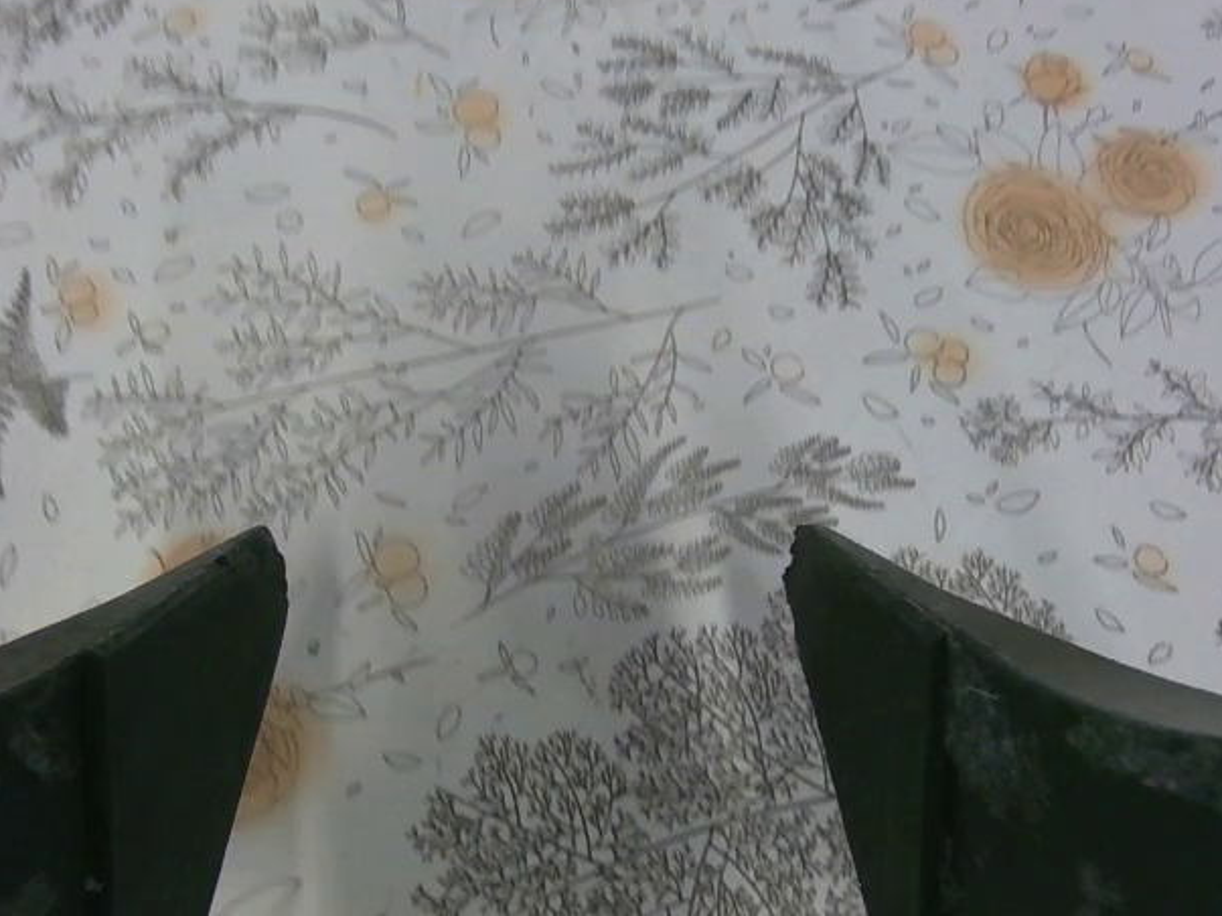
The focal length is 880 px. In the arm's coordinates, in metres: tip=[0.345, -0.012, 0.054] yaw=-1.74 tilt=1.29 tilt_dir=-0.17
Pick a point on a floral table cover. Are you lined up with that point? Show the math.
Floral table cover: at (527, 266)
Going straight down, the gripper lands at: (533, 610)
Gap right in the image ≈ -0.002 m
Gap up in the image ≈ 0.089 m
Image right, in the arm's axes = (cos(yaw), sin(yaw)) = (cos(-1.74), sin(-1.74)) = (-0.168, -0.986)
Image up, in the arm's axes = (-sin(yaw), cos(yaw)) = (0.986, -0.168)
Move = gap right * image right + gap up * image up = -0.002 * (-0.168, -0.986) + 0.089 * (0.986, -0.168) = (0.088, -0.013) m
New position = tip + move = (0.345, -0.012) + (0.088, -0.013) = (0.433, -0.025) m
Distance to move = sqrt(0.088^2 + (-0.013)^2) = 0.089 m
Lined up (within 0.02 m)? 0.089 >= 0.02, so no
